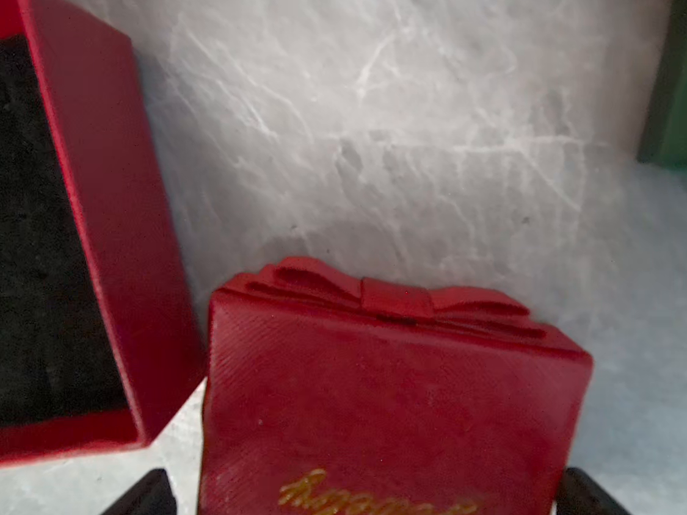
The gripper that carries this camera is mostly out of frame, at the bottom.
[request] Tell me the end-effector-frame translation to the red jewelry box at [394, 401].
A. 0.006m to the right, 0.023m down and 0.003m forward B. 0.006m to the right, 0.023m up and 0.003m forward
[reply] B
